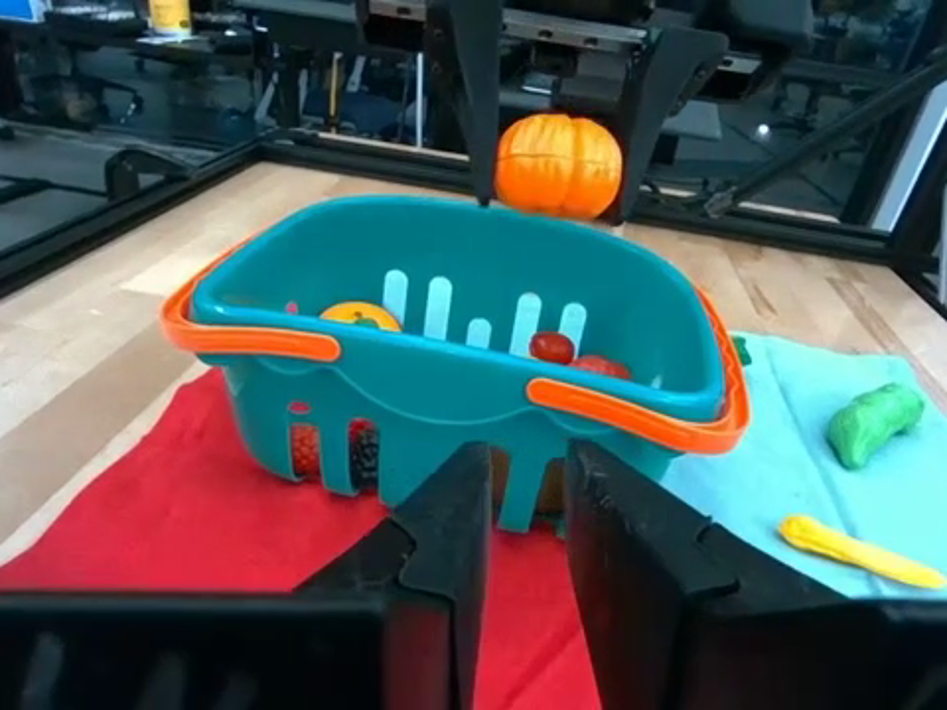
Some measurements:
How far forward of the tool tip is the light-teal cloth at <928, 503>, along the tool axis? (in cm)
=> Roughly 20.3cm.
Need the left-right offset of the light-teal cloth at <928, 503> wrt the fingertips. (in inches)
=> Right 9.4in.
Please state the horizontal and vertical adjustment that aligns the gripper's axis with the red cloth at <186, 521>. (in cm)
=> Left 13.3cm, down 10.2cm.
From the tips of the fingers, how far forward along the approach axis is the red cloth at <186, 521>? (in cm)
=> Roughly 13.5cm.
